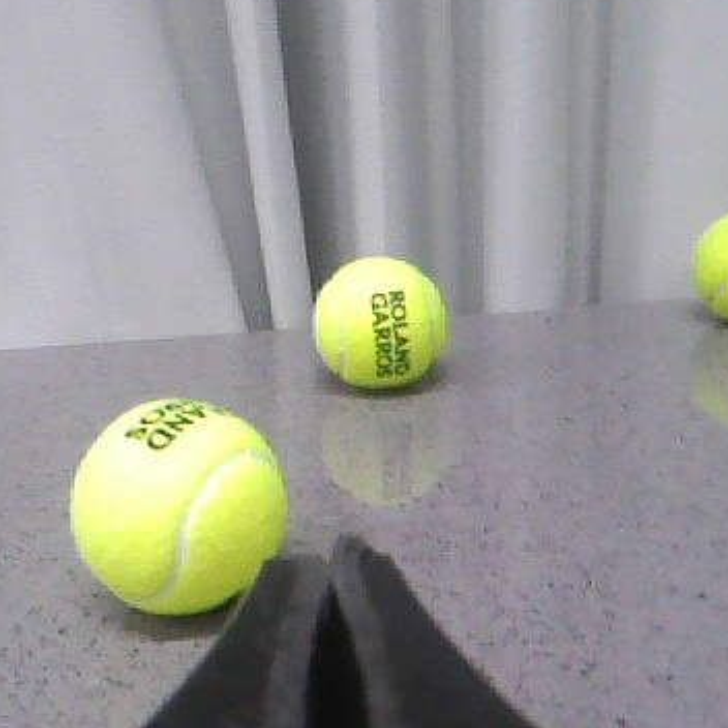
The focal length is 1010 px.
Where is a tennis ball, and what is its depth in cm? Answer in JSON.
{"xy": [178, 495], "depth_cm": 29.8}
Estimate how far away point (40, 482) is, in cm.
44.6
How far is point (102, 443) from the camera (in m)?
0.32
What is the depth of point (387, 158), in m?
0.63
